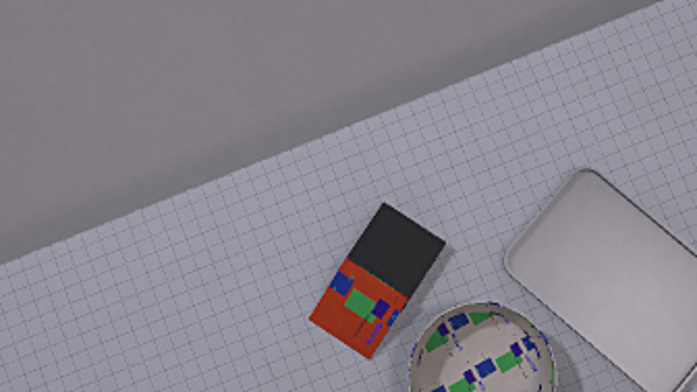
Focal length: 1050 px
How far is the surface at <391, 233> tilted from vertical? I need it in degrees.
90°
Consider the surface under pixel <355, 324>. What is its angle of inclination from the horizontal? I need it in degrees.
20°
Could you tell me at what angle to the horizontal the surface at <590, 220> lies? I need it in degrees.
0°
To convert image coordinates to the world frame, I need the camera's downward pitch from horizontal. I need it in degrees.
82°
